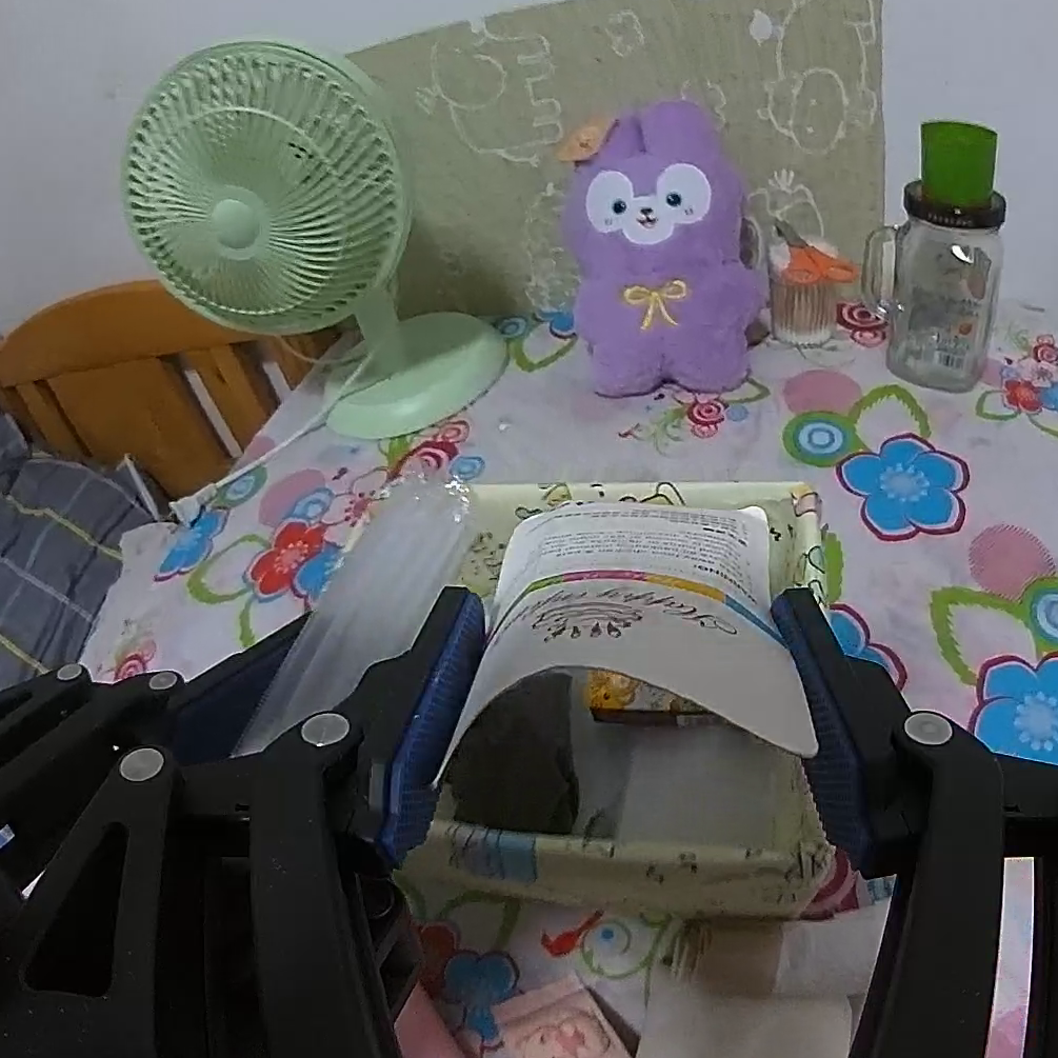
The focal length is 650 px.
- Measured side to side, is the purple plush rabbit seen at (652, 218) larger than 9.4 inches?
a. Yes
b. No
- b
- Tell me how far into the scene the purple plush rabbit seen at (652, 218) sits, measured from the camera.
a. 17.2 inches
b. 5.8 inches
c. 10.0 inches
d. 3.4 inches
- a
